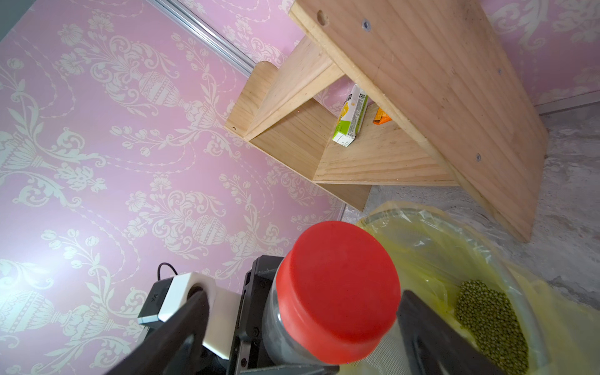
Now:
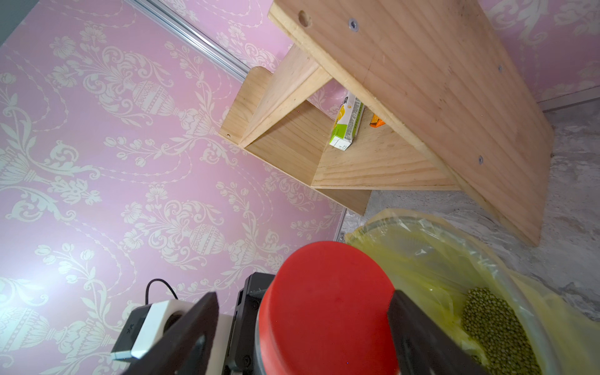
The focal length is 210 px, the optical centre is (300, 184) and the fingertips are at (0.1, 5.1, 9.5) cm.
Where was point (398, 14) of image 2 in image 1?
[407, 16]
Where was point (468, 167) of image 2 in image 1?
[467, 164]
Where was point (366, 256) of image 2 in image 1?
[372, 237]
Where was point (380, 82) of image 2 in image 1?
[388, 79]
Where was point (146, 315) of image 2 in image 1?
[169, 285]
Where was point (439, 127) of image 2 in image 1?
[441, 124]
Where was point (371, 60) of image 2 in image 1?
[381, 59]
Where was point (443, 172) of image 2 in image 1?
[444, 168]
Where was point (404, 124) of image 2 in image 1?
[409, 120]
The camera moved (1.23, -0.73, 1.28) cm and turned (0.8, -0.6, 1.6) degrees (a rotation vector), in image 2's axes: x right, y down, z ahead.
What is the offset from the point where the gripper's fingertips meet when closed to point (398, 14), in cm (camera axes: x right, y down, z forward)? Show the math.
Same point in image 1: (407, 16)
Lens distortion: small
Without the rotation = (407, 16) rotated by (-0.8, 0.6, -1.6) degrees = (404, 17)
Parallax in x = 404 - 398 = 6 px, too small to triangulate
Depth by eye: about 19.1 cm
Right of the camera: about 9.0 cm
Down from the camera: about -14.4 cm
From the fingertips = (right, down, depth) - fingertips = (9.0, -14.4, 19.1) - (0.1, 5.1, 9.5) = (8.9, -19.5, 9.6) cm
Would closing now pinch that exact spot? no
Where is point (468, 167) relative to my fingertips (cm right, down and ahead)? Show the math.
Same point in image 1: (467, 164)
Lens distortion: small
Without the rotation = (467, 164) rotated by (-0.8, 0.6, -1.6) degrees = (470, 162)
Parallax in y = 162 - 167 = -5 px, too small to triangulate
Depth by eye: about 24.0 cm
Right of the camera: about 19.2 cm
Down from the camera: about -1.7 cm
From the fingertips = (right, down, depth) - fingertips = (19.2, -1.7, 24.0) - (0.1, 5.1, 9.5) = (19.1, -6.8, 14.5) cm
Would closing now pinch that exact spot? no
